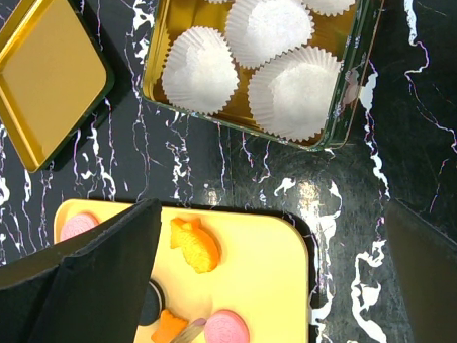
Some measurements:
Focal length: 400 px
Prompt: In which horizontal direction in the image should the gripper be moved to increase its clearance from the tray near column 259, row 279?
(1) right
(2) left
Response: (1) right

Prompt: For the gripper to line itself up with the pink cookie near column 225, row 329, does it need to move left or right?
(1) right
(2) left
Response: (2) left

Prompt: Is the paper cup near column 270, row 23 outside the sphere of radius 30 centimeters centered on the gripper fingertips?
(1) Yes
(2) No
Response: (2) No

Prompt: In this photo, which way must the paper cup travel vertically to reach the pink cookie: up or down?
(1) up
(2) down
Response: (2) down

